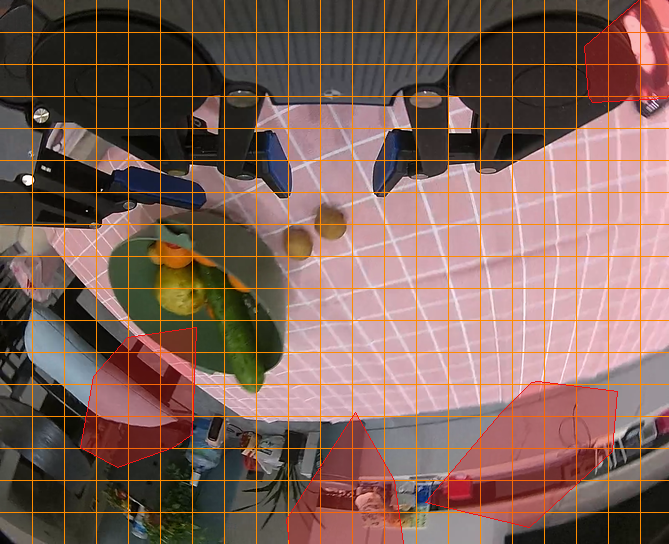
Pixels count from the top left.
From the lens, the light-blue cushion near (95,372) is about 50.8 centimetres away.
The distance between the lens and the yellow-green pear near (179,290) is 28.9 centimetres.
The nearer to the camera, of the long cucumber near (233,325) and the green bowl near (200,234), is the green bowl.
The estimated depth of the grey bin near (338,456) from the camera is 135.1 centimetres.
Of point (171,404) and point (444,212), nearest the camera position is point (444,212).
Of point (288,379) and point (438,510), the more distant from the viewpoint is point (438,510).
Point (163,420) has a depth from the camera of 62.9 centimetres.
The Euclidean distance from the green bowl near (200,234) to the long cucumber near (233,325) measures 10.4 centimetres.
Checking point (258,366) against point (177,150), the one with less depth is point (177,150).
